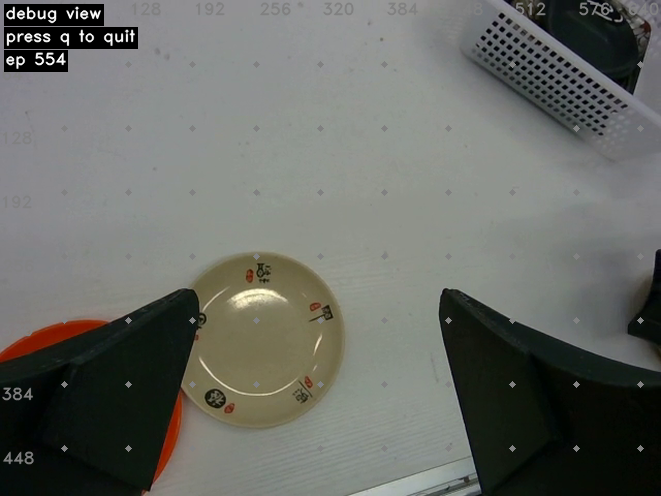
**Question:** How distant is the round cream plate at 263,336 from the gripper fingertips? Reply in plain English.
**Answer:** The gap between the jaw tips and the round cream plate at 263,336 is about 229 millimeters.

